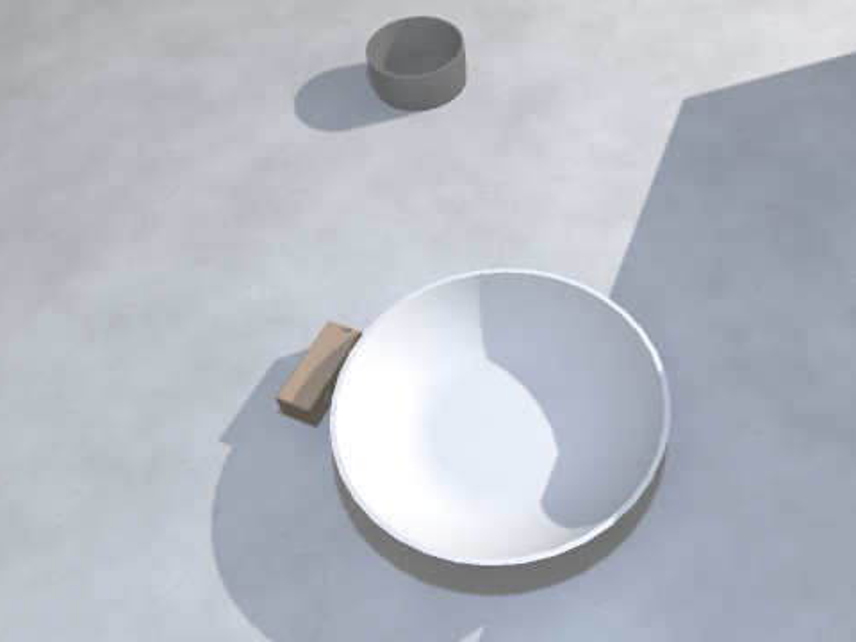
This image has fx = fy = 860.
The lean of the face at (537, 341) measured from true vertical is 59°.
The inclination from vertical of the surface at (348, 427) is 36°.
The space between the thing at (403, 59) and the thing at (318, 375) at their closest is 20.1 centimetres.
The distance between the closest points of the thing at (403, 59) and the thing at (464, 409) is 18.6 centimetres.
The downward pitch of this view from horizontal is 53°.
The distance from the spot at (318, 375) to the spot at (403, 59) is 29.5 centimetres.
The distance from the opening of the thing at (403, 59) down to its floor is 2.7 centimetres.
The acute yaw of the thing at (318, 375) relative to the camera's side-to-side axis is 63°.
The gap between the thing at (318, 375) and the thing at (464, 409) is 1.8 centimetres.
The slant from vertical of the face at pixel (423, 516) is 52°.
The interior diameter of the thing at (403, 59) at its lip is 6.7 centimetres.
